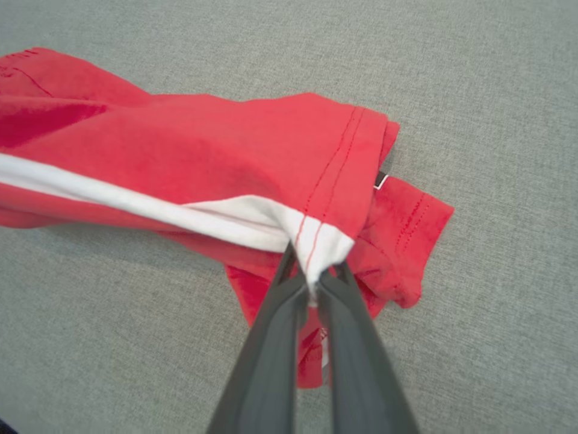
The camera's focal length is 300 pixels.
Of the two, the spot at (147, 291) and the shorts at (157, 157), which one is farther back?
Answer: the spot at (147, 291)
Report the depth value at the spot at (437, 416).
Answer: 139mm
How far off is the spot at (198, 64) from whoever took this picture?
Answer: 237mm
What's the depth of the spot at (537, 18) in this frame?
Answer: 217mm
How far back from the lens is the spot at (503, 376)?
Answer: 138mm
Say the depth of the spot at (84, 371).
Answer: 182mm
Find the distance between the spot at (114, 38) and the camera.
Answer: 269mm
